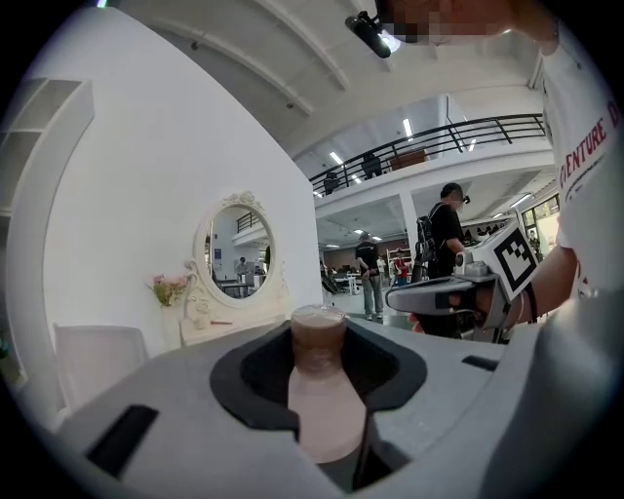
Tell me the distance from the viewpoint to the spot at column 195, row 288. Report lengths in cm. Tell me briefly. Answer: Estimated at 59 centimetres.
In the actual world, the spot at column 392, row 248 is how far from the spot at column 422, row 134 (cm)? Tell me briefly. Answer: Estimated: 406 centimetres.
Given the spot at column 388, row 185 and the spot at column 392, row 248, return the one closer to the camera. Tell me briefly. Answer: Should be the spot at column 388, row 185.
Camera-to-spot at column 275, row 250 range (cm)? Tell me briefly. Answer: Estimated at 103 centimetres.
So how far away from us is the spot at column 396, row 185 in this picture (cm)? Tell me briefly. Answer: Maybe 250 centimetres.
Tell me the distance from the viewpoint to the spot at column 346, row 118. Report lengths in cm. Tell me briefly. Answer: 328 centimetres.
